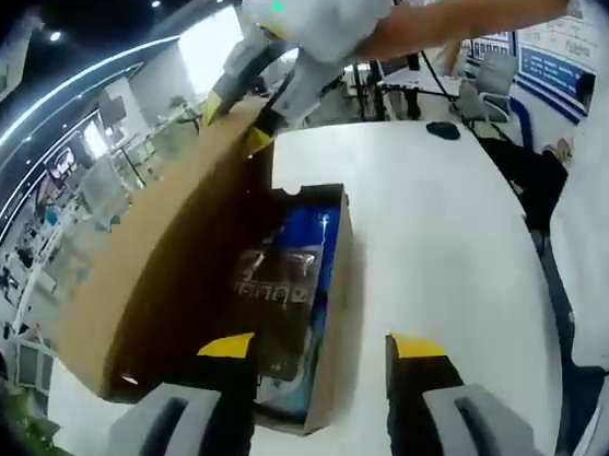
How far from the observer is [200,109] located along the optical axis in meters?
3.030

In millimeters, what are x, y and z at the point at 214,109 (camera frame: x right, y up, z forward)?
(-86, 112, 186)

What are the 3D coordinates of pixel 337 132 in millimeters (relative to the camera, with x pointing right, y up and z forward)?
(95, 285, 641)

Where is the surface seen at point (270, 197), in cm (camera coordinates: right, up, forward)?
(-5.2, 4.7, 34.5)

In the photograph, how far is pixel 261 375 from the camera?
0.180 meters

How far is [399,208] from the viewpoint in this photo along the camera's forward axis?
0.366 meters

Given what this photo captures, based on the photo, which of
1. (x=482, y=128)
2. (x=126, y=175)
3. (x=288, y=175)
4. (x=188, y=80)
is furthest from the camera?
(x=188, y=80)

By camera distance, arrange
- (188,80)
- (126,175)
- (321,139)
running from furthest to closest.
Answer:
(188,80), (126,175), (321,139)

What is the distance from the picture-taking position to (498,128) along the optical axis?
1.506m

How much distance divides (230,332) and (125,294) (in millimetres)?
164

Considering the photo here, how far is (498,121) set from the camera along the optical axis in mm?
1014

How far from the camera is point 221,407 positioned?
5.1 cm

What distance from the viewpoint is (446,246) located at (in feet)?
0.946

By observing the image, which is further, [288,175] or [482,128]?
[482,128]

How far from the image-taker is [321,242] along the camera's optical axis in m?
0.282

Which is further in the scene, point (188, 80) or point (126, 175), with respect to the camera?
point (188, 80)

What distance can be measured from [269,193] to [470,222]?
0.327 meters

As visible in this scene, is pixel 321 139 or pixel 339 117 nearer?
pixel 321 139

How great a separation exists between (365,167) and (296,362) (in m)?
0.410

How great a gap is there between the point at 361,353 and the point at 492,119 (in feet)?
5.550

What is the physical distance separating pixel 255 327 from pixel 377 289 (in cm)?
16.0

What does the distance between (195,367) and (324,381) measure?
5.59 inches

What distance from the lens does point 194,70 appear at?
10.639 ft
